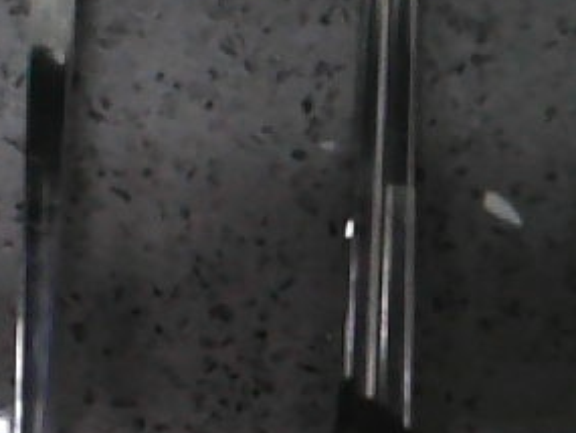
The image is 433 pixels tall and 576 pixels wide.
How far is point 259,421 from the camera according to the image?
173mm

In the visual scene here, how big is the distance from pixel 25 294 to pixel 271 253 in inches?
1.69

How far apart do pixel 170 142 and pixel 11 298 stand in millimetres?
38

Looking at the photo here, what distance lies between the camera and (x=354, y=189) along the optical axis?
0.564 feet

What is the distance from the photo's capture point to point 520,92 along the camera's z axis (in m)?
0.17

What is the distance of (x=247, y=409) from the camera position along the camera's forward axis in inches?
6.78

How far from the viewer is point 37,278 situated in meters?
0.17

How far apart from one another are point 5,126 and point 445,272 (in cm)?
7.9

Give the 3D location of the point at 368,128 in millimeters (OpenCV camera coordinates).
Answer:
(13, -15, 171)

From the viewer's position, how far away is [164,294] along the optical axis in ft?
0.56

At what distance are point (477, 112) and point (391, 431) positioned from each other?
0.271 feet

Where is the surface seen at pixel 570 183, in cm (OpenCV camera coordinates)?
(4.7, -0.6, 17.7)

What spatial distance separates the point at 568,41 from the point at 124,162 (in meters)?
0.08

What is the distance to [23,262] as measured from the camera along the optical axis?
0.543 feet

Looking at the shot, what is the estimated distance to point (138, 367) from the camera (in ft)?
0.56

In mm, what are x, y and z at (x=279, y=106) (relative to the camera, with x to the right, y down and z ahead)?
(-1, -19, 170)

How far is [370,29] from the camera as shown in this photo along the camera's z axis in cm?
16.9

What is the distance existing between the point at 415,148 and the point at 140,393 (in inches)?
2.45
